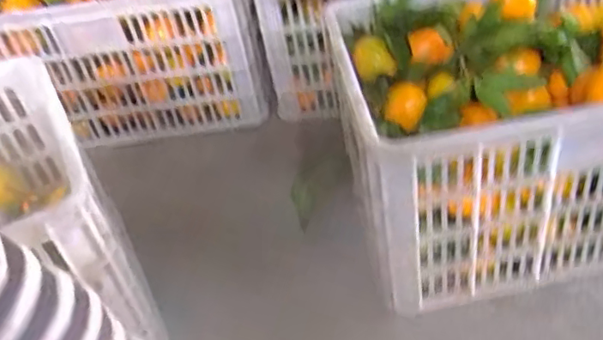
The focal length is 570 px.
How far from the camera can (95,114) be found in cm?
102.8

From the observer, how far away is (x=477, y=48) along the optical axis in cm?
62.1

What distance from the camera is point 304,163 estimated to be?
961mm

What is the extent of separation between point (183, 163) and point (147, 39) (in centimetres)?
23.2

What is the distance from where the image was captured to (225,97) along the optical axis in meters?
1.002

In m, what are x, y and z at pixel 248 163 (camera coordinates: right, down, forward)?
(-0.092, -0.012, 1.023)

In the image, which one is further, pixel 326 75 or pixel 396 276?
pixel 326 75

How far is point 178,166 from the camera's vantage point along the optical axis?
1049 mm

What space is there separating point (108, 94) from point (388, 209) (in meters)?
0.602

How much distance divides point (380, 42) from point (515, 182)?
270mm

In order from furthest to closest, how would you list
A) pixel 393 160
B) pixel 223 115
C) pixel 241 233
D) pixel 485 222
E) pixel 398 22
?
pixel 223 115 → pixel 241 233 → pixel 398 22 → pixel 485 222 → pixel 393 160

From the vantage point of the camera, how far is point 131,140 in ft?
3.492

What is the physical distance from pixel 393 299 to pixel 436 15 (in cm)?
37.6

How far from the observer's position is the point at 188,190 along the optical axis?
3.407ft

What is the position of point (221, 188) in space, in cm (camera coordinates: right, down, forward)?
(-13.7, 3.1, 101.9)

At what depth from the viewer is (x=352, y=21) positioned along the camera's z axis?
79.9 cm

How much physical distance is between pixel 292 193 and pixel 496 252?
1.234ft

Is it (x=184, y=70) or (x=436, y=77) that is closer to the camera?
(x=436, y=77)

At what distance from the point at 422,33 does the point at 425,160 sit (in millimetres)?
233

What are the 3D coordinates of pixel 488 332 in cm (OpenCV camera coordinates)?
(21.7, 18.9, 64.3)

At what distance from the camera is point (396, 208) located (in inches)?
23.30

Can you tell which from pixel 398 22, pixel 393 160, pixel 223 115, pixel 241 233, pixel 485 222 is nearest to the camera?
pixel 393 160

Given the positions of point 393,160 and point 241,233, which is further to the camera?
point 241,233
